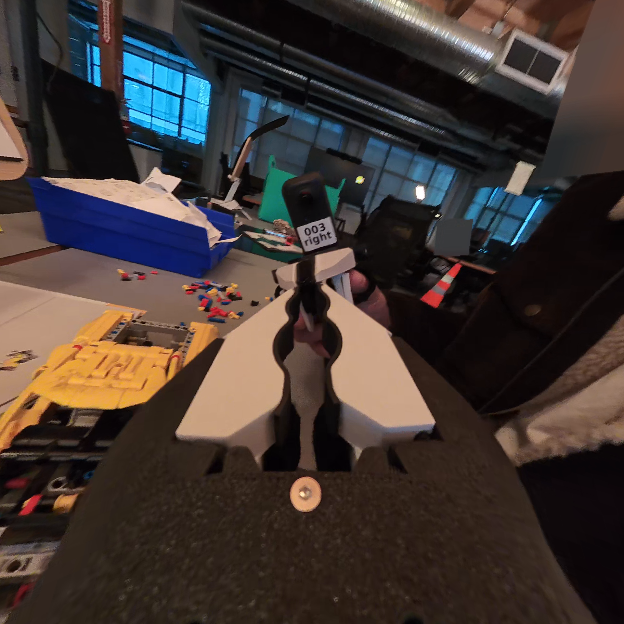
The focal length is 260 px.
Estimate the distance from the camera to the blue bin at pixel (135, 233). Use a full sentence.
Looking through the camera, the blue bin at pixel (135, 233) is about 45.8 centimetres away.
Estimate the distance from the camera to point (339, 307). Use a full sentence.
From the lens, point (339, 307) is about 11.3 centimetres away.
How far apart are the blue bin at pixel (135, 233) and point (144, 51) in real space, point to point? Use a full sentence.
Taking depth into account, the blue bin at pixel (135, 233) and point (144, 51) are 674.1 centimetres apart.
how far away is point (619, 338) from point (406, 57)
Use a full sentence.
As the crow flies, point (406, 57) to point (619, 338) is 550.5 centimetres.
Quick sanity check: point (406, 57) more than 900 centimetres out from the camera? True or false?
False
